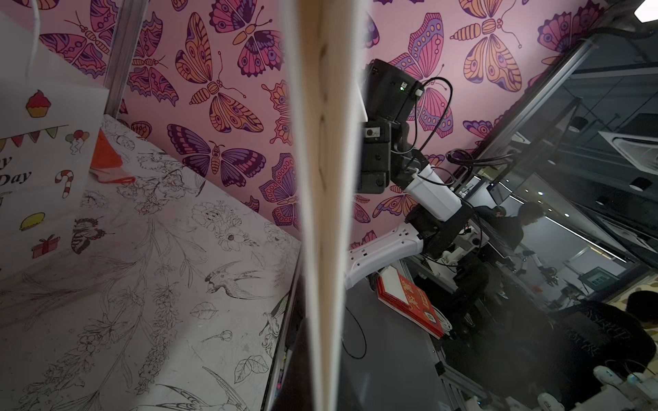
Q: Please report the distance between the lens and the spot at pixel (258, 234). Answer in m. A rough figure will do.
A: 0.68 meters
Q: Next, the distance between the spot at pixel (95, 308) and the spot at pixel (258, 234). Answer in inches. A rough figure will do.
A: 15 inches
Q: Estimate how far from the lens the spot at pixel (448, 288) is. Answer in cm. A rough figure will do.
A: 122 centimeters
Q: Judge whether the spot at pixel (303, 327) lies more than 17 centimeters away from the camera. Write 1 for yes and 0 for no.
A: 0
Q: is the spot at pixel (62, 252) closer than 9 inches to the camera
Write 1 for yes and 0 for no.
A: 0
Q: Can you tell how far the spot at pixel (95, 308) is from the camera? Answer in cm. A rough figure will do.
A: 34 centimeters
